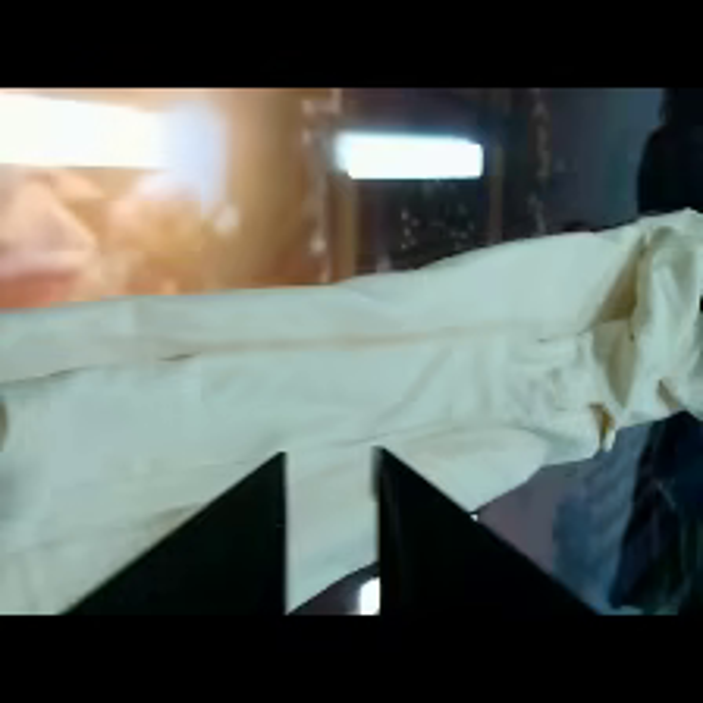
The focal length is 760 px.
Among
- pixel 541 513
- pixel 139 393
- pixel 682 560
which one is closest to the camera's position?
pixel 139 393

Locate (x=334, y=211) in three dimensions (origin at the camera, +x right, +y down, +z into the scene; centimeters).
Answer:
(0.3, -7.8, 38.9)

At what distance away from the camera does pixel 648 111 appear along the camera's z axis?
640 mm

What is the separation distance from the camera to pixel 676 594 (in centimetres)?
89.7

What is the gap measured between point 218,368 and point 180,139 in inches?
3.95

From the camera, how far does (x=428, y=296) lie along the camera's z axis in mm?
432

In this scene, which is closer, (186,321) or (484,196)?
(186,321)

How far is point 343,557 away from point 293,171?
201 millimetres

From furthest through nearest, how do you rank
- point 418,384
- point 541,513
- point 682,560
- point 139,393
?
point 682,560
point 541,513
point 418,384
point 139,393

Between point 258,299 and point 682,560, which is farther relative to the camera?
point 682,560

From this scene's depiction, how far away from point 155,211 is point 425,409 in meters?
0.20

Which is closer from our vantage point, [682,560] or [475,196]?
[475,196]

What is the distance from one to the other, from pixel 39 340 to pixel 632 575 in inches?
27.63

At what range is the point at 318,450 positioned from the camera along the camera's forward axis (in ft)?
1.28

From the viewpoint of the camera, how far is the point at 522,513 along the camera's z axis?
58.3 centimetres

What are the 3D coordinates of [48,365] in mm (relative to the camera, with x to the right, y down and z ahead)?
(-107, 1, 290)

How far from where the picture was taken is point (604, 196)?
600 millimetres

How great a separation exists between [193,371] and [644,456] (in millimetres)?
591

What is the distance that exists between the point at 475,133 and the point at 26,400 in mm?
318

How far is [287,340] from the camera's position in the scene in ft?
1.21

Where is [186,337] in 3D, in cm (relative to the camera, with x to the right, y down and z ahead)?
(-6.2, -1.2, 33.1)

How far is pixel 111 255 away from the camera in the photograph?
302 millimetres

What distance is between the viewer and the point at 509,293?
0.48 m
